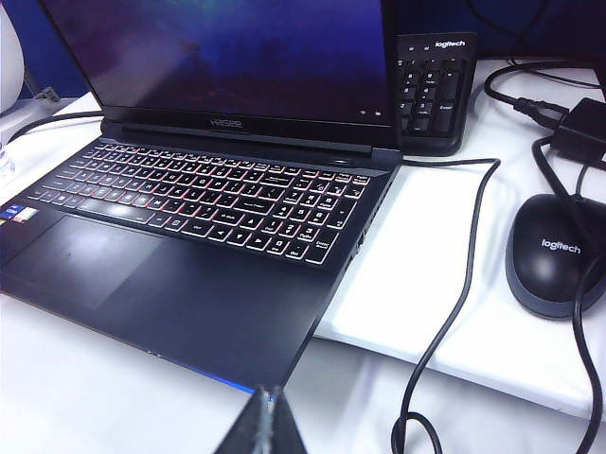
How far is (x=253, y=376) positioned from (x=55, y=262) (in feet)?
0.657

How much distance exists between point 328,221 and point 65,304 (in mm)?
191

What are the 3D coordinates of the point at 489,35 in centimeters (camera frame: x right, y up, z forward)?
(23.0, 24.2, 55.1)

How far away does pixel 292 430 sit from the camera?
0.082m

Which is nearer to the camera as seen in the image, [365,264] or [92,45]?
[365,264]

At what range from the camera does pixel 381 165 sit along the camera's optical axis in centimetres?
36.9

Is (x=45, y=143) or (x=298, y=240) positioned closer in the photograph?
(x=298, y=240)

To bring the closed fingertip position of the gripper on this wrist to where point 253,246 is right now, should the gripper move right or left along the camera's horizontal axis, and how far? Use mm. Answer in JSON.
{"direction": "left", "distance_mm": 31}

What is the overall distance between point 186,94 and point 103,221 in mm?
151

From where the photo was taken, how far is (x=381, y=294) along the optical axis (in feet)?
0.936

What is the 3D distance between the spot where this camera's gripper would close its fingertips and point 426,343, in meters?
0.179

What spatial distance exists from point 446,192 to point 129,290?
0.254 meters

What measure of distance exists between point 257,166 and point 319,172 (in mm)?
62

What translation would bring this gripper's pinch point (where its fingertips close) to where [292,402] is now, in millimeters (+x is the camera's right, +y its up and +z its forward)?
(-2, -84, 199)

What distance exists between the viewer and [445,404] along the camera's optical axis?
280mm

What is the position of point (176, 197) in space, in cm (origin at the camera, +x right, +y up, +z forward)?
(-11.6, 2.5, 37.9)

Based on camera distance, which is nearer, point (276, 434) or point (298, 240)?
point (276, 434)

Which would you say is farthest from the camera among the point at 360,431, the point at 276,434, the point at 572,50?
the point at 572,50

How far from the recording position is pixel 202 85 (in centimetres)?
41.0

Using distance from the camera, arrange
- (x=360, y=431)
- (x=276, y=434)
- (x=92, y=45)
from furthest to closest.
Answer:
1. (x=92, y=45)
2. (x=360, y=431)
3. (x=276, y=434)

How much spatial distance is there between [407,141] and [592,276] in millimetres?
207

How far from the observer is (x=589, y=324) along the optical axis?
0.244m

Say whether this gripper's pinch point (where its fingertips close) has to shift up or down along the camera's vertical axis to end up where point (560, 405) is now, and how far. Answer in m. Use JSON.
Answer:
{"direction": "down", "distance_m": 0.056}

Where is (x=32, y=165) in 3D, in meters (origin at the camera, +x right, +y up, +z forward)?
(-0.335, 0.073, 0.525)

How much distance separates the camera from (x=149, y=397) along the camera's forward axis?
12.34 inches

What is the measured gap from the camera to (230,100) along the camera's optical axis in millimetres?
408

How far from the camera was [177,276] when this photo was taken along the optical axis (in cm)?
29.6
